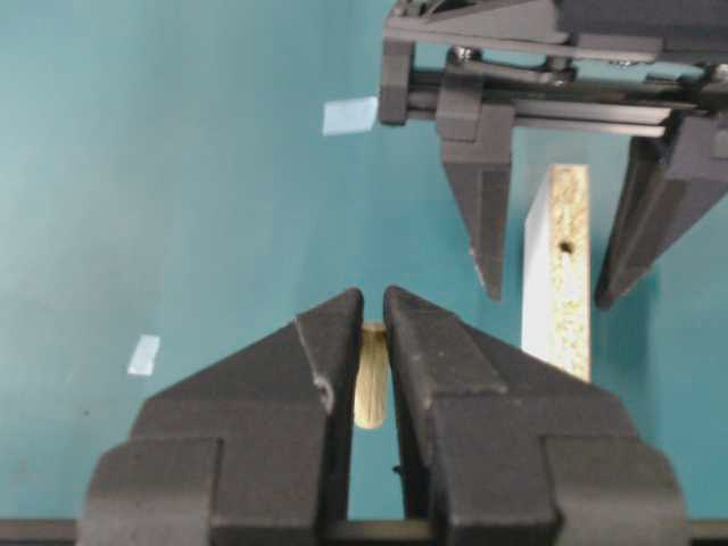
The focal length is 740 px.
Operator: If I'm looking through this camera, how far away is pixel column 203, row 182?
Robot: 14.3 in.
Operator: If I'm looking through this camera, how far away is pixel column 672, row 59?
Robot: 9.1 in.
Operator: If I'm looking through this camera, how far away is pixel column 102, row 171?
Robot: 14.4 in.
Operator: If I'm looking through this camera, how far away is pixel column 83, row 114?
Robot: 14.8 in.
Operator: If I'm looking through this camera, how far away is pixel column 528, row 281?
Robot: 13.0 in.
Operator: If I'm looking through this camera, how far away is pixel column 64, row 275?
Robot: 13.7 in.
